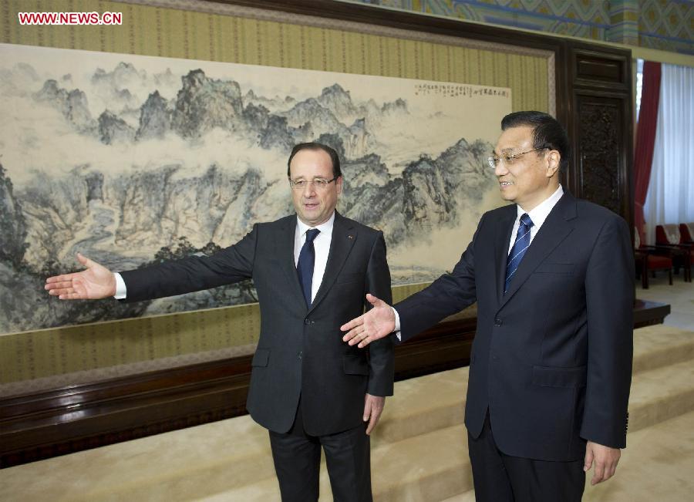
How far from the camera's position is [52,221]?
10.3ft

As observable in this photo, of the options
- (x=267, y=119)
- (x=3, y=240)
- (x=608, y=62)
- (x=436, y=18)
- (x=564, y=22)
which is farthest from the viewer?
(x=564, y=22)

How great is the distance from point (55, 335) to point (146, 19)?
1.94 metres

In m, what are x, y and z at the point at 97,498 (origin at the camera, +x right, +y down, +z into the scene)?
(-1.18, 1.17, 2.63)

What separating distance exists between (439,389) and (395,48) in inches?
101

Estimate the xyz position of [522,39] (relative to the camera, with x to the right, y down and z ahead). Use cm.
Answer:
(154, -185, 486)

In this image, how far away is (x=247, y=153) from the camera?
3.67 metres

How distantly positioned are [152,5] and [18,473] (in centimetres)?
271

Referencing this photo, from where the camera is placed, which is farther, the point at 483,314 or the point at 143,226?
the point at 143,226

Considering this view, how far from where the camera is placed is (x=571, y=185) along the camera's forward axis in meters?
5.27

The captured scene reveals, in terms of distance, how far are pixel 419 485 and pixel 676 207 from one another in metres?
9.37

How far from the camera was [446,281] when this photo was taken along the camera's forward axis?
212cm

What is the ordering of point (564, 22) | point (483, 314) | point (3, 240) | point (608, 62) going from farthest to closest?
point (564, 22) → point (608, 62) → point (3, 240) → point (483, 314)

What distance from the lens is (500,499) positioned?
187 cm

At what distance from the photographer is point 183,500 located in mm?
2787

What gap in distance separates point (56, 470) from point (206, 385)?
0.94 m

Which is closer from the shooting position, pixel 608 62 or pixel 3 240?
pixel 3 240

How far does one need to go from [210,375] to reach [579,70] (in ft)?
14.3

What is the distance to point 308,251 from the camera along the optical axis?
2043 millimetres

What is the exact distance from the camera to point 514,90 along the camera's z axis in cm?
487

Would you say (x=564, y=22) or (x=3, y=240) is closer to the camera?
(x=3, y=240)

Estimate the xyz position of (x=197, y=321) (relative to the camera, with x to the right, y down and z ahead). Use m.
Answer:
(-0.98, 0.47, 3.64)

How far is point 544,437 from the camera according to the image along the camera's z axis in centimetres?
173
